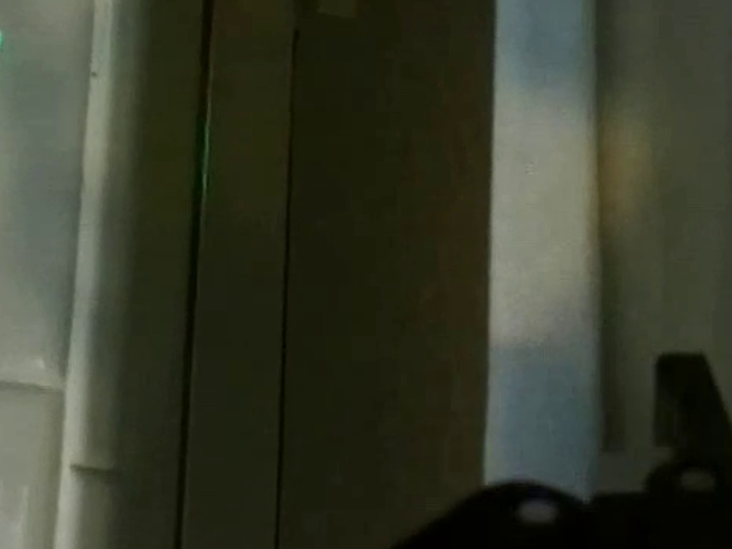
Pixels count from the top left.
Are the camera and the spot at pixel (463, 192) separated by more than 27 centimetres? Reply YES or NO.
YES

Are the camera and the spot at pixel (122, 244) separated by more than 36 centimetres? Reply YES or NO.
NO

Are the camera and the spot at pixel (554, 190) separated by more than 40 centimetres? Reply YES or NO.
NO

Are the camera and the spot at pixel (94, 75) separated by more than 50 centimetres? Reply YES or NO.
NO

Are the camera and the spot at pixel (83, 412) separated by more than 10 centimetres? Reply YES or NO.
YES

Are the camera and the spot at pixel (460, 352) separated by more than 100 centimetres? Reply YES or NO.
NO

